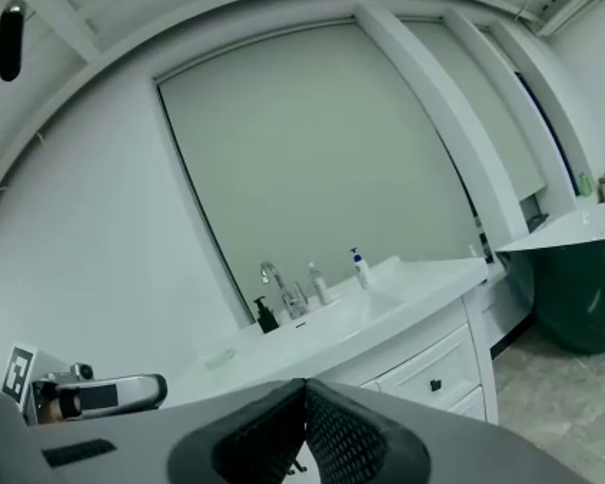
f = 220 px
Prompt: distance the spot at x=292, y=186 and the drawers at pixel x=434, y=373
A: 203.2 cm
B: 50.9 cm
C: 25.5 cm
D: 101.7 cm
Response: D

Prompt: distance the spot at x=242, y=301 and the spot at x=281, y=108
A: 111.4 cm
B: 203.7 cm
C: 372.5 cm
D: 60.9 cm
Response: A

Prompt: distance the spot at x=361, y=161 and the spot at x=388, y=342
A: 11.9 cm
B: 24.2 cm
C: 100.8 cm
D: 49.4 cm
Response: C

Prompt: distance the spot at x=505, y=299 and the spot at x=190, y=86
A: 230.4 cm
B: 144.0 cm
C: 90.0 cm
Response: A

Prompt: Which one is closer up, the drawers at pixel x=434, y=373 or the spot at x=190, y=86?
A: the spot at x=190, y=86
B: the drawers at pixel x=434, y=373
Response: B

Prompt: does the spot at x=242, y=301 sit closer to the lens than the spot at x=388, y=342 does
A: No
B: Yes
Response: A

